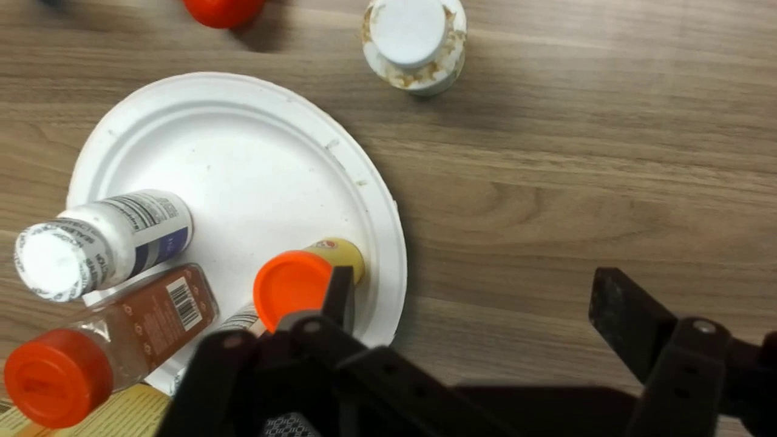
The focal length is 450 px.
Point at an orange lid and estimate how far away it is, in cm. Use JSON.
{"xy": [57, 371], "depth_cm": 20.1}
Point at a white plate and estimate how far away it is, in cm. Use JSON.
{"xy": [214, 137], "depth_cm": 27.1}
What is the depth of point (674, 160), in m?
0.239
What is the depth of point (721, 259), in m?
0.248
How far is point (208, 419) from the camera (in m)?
0.083
